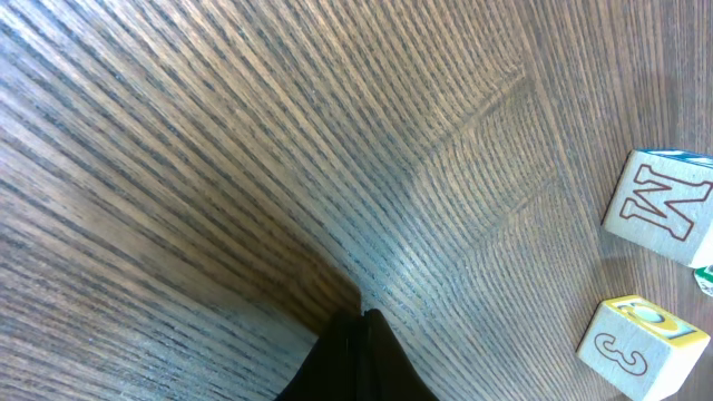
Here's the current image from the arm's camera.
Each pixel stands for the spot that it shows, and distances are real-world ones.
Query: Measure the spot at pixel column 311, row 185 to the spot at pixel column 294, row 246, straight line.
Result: about 15 millimeters
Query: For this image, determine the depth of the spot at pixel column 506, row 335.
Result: about 135 millimeters
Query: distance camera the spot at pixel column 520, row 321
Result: about 136 millimeters
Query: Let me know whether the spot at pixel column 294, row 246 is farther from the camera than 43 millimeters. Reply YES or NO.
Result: YES
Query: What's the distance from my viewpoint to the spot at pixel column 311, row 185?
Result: about 78 millimeters
